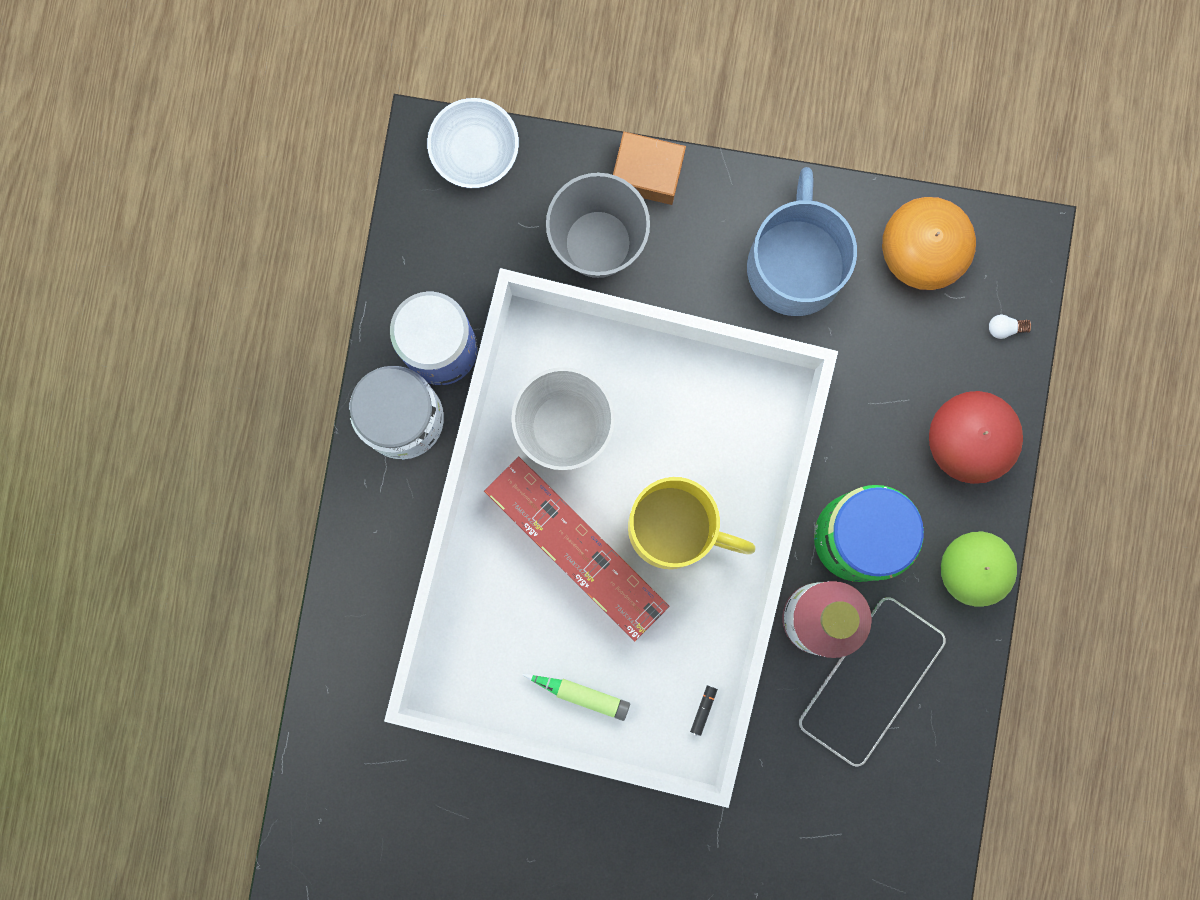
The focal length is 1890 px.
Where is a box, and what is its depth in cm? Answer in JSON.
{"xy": [576, 548], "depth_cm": 164.5}
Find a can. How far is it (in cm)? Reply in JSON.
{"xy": [434, 337], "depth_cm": 157.9}
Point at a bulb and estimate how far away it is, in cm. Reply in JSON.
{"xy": [1007, 326], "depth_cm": 168.2}
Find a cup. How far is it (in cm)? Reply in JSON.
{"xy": [597, 224], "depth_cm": 170.6}
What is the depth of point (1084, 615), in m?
2.431
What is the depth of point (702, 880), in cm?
166.3
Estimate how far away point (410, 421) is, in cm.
159.2
